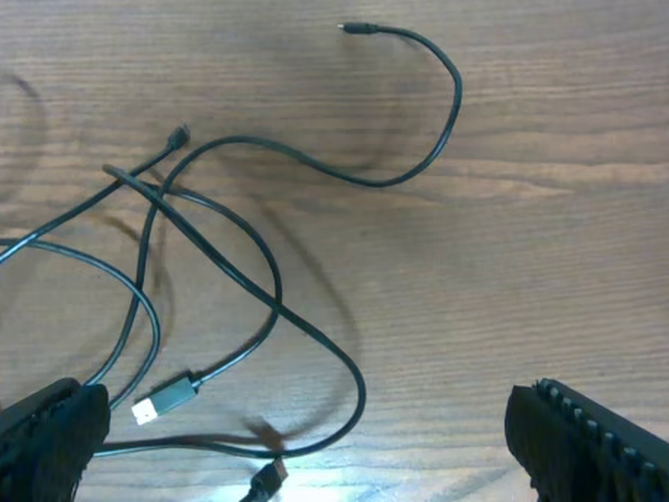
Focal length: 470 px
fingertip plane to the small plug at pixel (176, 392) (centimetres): 15
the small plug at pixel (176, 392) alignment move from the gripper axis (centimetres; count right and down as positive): -8, 14
